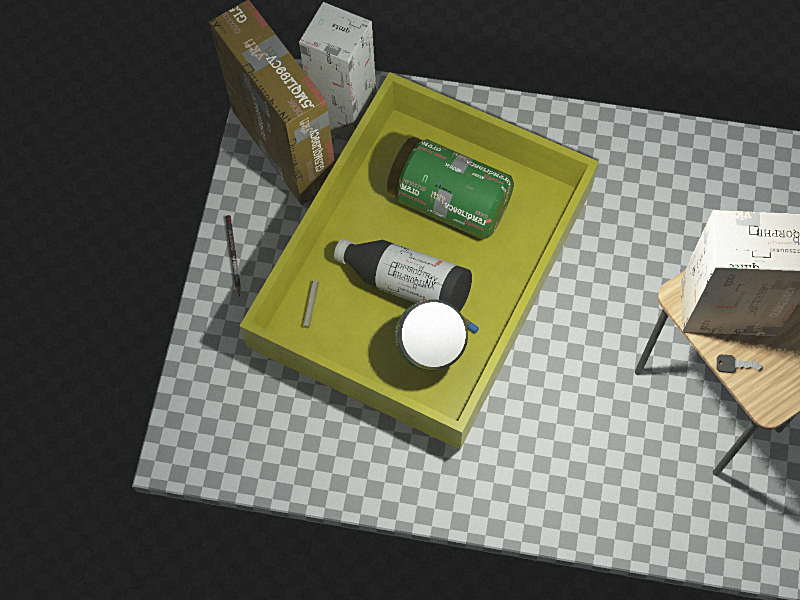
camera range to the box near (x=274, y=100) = 154 centimetres.
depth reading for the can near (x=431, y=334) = 155 centimetres.
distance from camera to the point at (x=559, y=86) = 257 centimetres.
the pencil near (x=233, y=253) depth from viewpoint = 169 centimetres.
